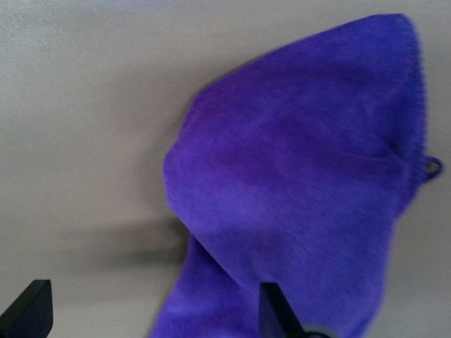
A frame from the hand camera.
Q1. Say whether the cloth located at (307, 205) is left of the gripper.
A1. nope

